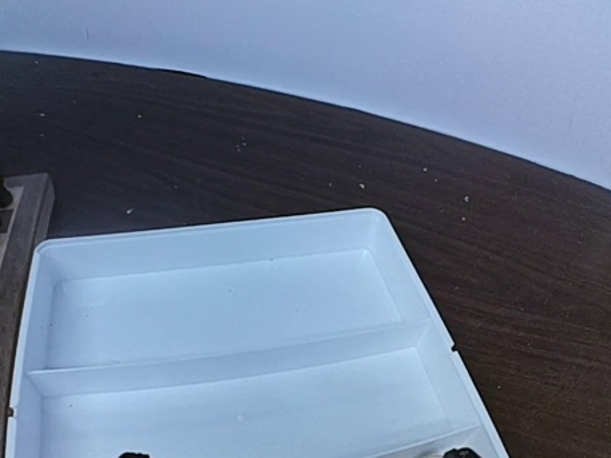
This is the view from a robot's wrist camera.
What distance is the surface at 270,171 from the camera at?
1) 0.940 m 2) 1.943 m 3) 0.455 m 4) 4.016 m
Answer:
3) 0.455 m
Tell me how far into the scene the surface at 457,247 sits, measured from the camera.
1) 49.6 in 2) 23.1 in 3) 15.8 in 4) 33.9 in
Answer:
3) 15.8 in
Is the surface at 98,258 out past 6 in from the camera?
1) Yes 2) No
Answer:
1) Yes
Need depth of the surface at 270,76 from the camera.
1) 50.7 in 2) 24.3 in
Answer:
2) 24.3 in
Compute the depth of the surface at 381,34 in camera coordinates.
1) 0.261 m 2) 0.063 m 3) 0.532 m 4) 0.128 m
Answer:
3) 0.532 m
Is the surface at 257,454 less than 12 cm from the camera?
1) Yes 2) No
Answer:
2) No
